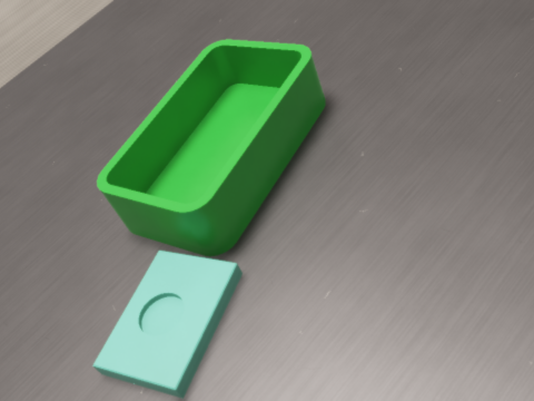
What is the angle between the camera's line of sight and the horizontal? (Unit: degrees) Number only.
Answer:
44
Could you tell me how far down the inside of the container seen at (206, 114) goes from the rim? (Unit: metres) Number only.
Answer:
0.028
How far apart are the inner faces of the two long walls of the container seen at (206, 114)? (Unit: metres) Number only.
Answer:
0.061
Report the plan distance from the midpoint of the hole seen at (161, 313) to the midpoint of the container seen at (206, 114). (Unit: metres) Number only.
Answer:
0.101
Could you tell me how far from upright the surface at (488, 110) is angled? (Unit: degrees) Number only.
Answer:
90
